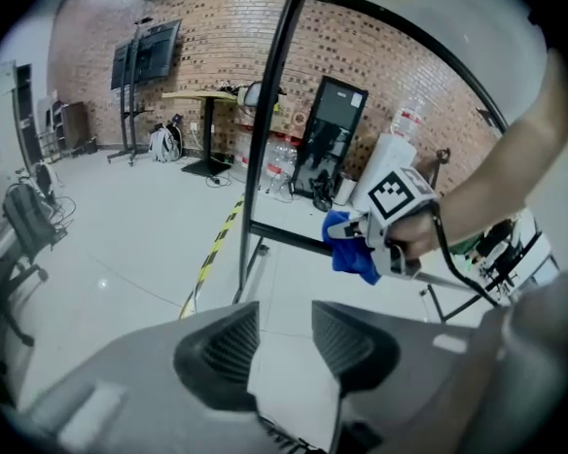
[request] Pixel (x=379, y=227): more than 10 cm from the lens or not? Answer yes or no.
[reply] Yes.
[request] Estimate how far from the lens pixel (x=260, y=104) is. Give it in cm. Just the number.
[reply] 16.0
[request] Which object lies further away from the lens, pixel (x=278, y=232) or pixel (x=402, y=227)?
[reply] pixel (x=278, y=232)
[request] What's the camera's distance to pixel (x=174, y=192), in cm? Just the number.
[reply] 87.8
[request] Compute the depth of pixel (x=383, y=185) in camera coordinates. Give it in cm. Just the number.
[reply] 16.9
